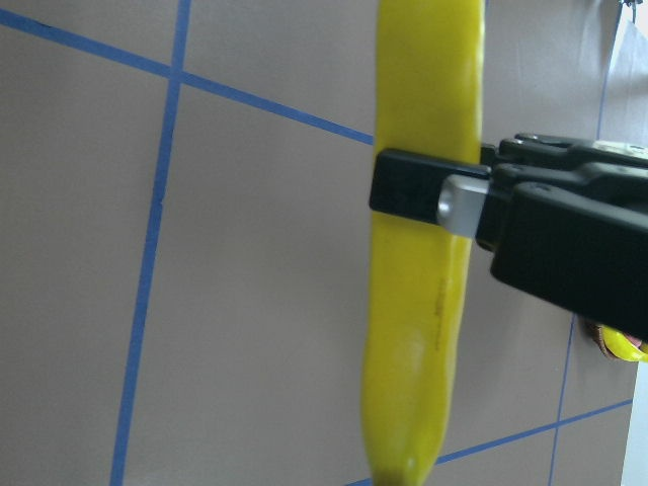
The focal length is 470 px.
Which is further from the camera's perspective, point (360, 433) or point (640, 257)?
point (360, 433)

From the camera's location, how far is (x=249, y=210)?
0.43 metres

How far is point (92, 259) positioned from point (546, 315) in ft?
2.41

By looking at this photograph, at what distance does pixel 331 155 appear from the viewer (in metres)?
0.49

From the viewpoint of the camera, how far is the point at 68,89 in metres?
0.33

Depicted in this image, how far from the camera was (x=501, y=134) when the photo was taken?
68.3 centimetres

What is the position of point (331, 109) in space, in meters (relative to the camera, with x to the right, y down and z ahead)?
(0.008, -0.139, 0.484)

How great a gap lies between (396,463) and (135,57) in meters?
0.34

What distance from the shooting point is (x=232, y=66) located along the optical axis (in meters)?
0.41

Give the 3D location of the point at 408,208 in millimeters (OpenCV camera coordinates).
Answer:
(29, -13, 160)

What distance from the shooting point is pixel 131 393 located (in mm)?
381

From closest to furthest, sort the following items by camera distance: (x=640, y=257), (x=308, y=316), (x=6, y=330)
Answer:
(x=640, y=257), (x=6, y=330), (x=308, y=316)

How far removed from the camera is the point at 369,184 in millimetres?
526

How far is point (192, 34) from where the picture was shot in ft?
1.27

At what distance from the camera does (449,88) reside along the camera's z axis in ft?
0.51

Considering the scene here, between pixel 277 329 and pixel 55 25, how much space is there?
309 mm

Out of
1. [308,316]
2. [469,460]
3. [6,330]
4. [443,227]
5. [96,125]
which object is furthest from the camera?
[469,460]

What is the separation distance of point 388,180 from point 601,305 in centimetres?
7.5

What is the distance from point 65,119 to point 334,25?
0.905ft

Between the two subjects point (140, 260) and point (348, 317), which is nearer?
point (140, 260)

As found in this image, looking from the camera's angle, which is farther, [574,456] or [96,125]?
[574,456]

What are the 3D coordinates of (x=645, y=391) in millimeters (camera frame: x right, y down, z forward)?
(814, 371, 1184)

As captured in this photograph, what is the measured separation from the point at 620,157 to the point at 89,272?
342mm
